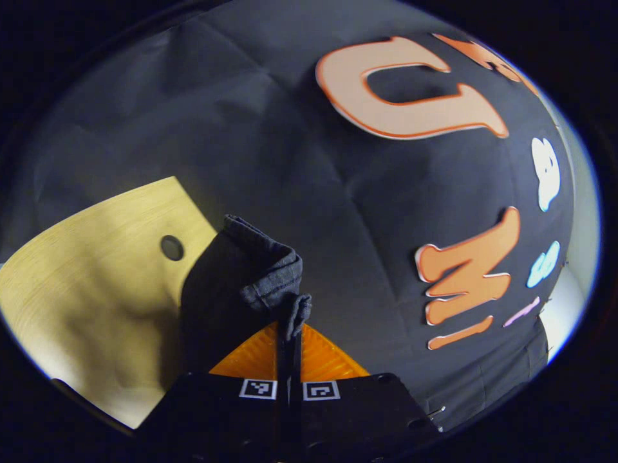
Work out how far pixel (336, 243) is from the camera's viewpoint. 46.0 cm
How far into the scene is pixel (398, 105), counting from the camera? 28.2 cm
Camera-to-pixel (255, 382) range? 5.9 cm
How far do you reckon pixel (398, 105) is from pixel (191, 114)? 44.5 cm
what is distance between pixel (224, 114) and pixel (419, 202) 46.5 cm
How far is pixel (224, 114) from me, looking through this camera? 36.6 cm
